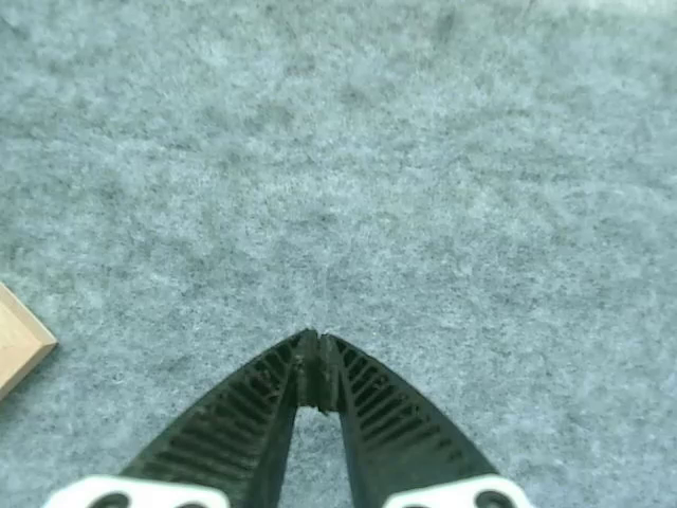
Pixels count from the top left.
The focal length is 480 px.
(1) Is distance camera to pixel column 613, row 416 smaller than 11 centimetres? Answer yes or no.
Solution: No
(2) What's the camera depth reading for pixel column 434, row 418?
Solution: 9.5 centimetres
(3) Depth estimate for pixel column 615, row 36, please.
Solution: 16.1 centimetres
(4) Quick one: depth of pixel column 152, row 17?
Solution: 16.0 centimetres
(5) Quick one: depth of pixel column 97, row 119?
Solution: 15.8 centimetres
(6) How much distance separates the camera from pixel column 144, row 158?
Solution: 15.7 centimetres
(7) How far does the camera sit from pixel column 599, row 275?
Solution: 15.7 centimetres
